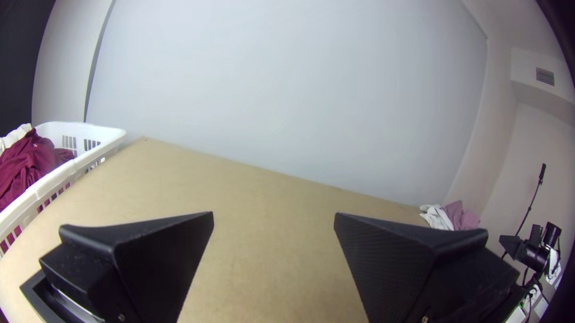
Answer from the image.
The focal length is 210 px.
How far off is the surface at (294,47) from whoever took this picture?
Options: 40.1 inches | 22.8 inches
22.8 inches
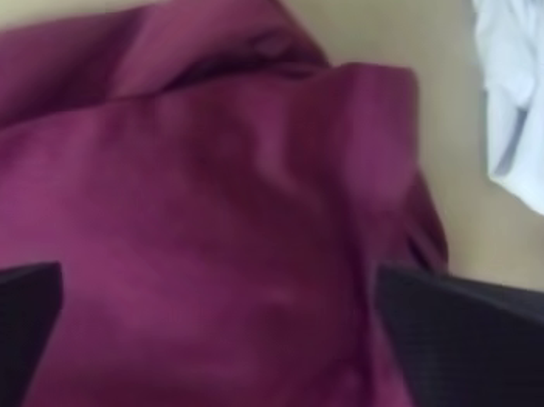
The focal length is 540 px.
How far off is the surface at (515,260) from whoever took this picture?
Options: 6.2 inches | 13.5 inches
13.5 inches
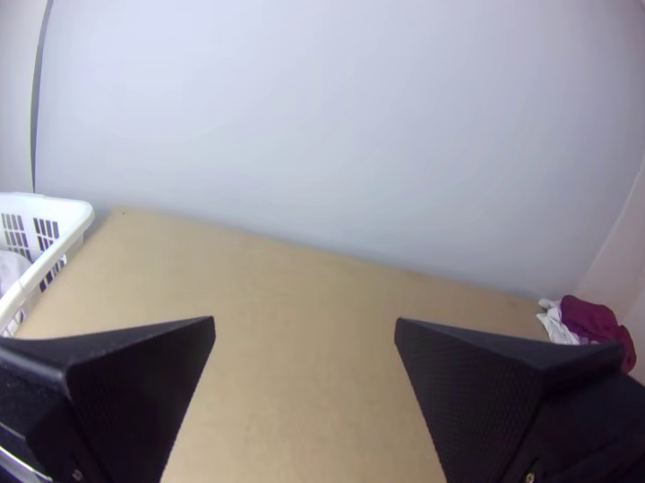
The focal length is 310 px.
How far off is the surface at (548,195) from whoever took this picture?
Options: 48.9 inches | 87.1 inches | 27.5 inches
27.5 inches
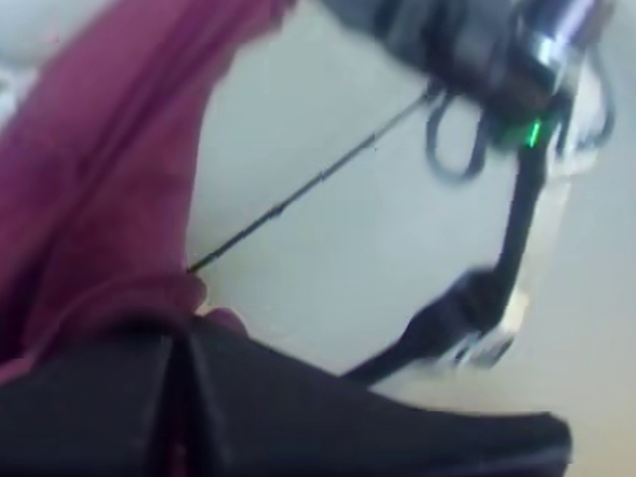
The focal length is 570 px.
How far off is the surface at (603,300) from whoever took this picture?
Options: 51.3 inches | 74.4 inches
74.4 inches
